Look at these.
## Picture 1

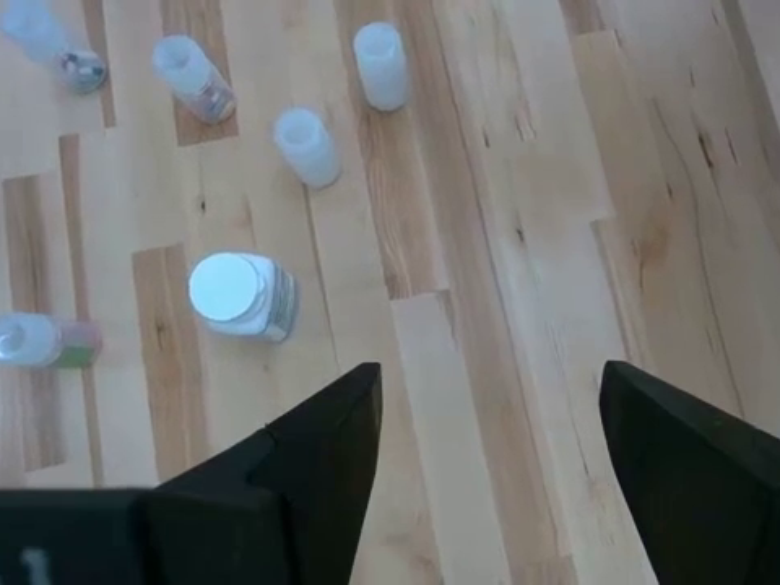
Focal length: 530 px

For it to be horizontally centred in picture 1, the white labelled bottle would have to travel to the right.
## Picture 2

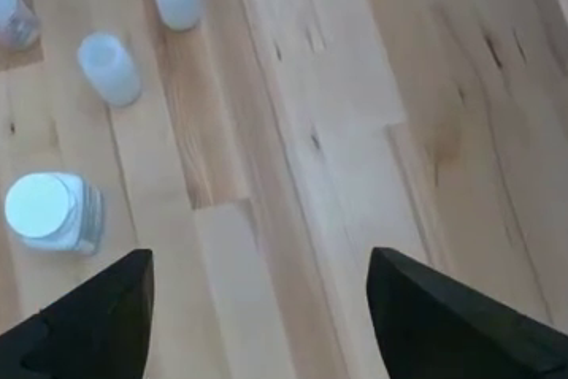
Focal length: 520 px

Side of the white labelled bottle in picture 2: left.
